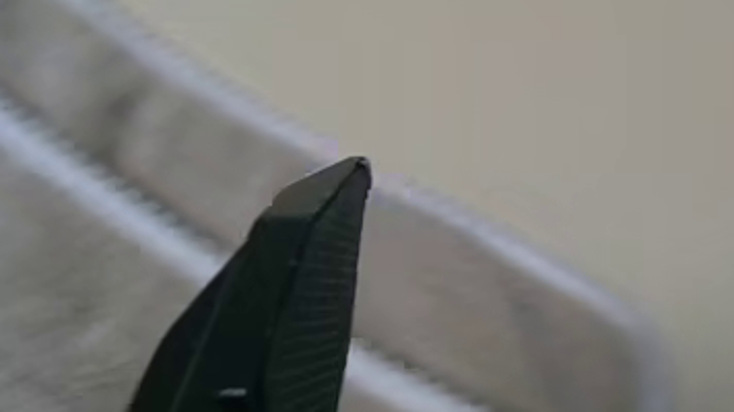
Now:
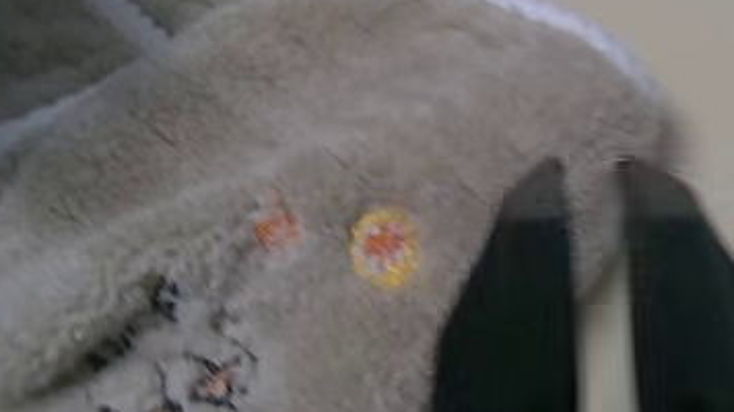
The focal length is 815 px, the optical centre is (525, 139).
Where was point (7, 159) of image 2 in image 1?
out of view
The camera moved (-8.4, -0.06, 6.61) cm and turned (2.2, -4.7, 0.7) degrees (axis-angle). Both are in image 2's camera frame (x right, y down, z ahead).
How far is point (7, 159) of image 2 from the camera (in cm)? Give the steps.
Match in image 1: out of view, so can't triangulate
Estimated depth ~ 18.9 cm
